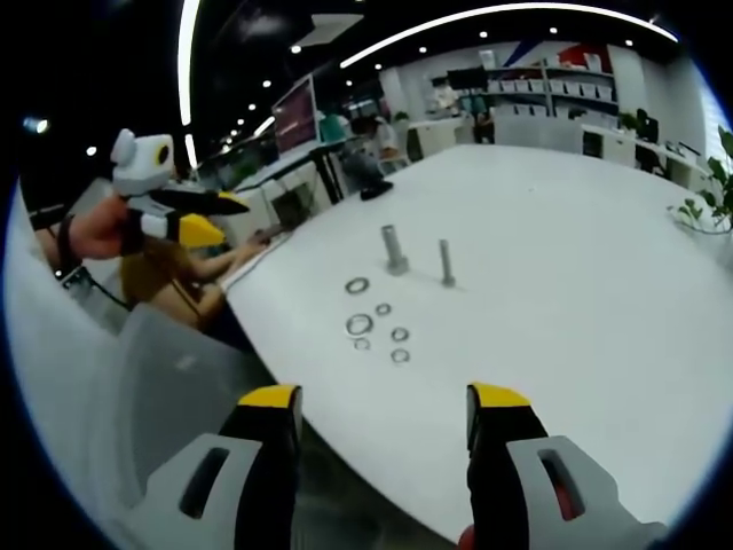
Depth reading at the small bolt located at [447, 264], in mm?
=> Approximately 283 mm
Looking at this photo, would you say the large washer located at [359, 285] is nearer to the camera than the small washer located at [383, 307]?
=> No
The large bolt located at [394, 248] vs the spot at [276, 199]: is the first one farther from the camera?
=> No
Roughly how far is the large bolt located at [394, 248] from the spot at [534, 144] in the actual scene, in mm?
=> Approximately 984 mm
